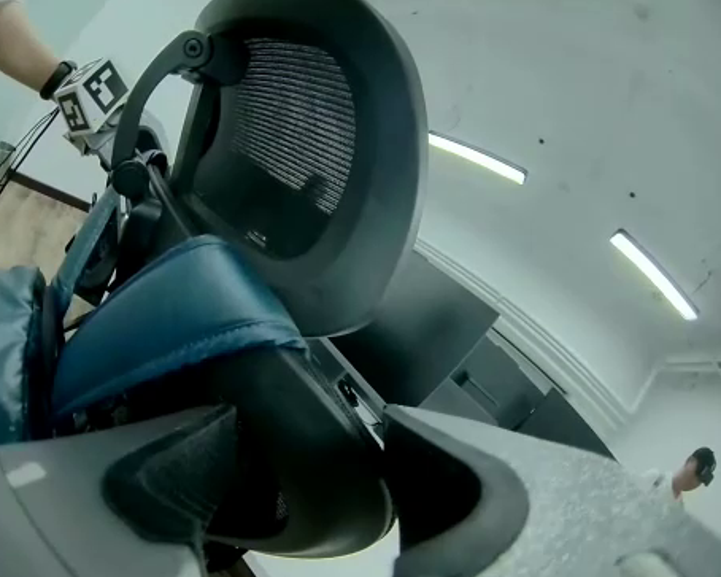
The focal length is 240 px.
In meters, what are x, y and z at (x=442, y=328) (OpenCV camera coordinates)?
(0.173, 0.082, 0.505)

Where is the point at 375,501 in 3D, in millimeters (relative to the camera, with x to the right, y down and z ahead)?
(10, 82, 76)

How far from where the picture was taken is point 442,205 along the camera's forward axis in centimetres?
316.7

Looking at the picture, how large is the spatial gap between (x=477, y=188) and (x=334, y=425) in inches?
134.77

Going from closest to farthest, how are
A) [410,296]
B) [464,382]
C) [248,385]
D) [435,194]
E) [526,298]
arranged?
[248,385], [410,296], [464,382], [526,298], [435,194]

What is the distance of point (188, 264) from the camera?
0.082 m

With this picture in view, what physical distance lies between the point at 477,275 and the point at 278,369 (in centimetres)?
318.2

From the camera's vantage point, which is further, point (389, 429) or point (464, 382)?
point (464, 382)

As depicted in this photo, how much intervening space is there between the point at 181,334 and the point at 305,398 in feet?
0.173

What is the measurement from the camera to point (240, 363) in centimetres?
7.8

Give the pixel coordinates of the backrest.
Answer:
[308,148]

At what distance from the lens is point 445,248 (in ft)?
10.287

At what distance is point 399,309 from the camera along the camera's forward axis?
54.2 cm

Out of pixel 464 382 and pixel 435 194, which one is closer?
pixel 464 382

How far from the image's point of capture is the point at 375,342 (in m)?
0.532

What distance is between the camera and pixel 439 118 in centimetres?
260.1

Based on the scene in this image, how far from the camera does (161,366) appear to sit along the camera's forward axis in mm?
68
